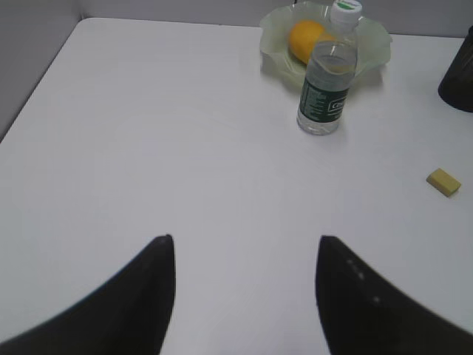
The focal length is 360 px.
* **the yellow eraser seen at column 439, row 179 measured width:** 22 millimeters
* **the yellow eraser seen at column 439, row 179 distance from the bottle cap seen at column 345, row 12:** 228 millimeters
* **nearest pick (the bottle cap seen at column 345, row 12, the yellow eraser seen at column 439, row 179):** The bottle cap
